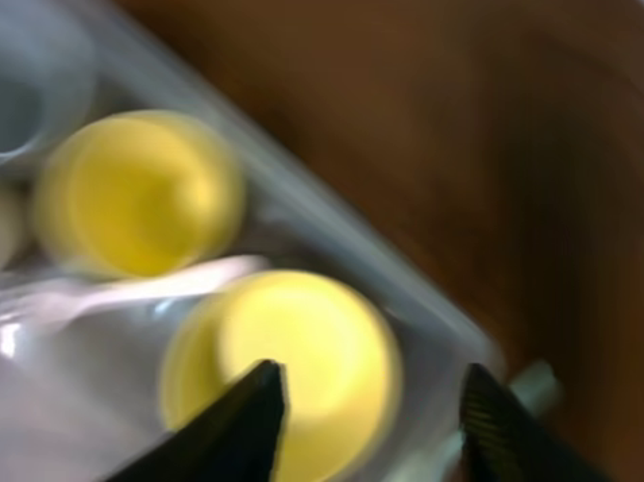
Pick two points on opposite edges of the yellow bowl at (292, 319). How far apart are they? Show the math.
Actual size ≈ 13.1 cm
Edge pixels: (185, 322), (391, 421)
Size in pixels = √((391 − 185)² + (421 − 322)²) = 229 px
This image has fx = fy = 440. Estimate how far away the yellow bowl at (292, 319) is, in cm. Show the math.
Depth = focal length × actual size ÷ size in pixels = 440 × 13.1 ÷ 229 = 25.2 cm
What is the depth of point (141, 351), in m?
0.278
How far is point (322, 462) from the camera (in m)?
0.238
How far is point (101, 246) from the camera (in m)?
0.210
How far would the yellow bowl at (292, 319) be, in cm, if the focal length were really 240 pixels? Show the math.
Depth = focal length × actual size ÷ size in pixels = 240 × 13.1 ÷ 229 = 13.7 cm
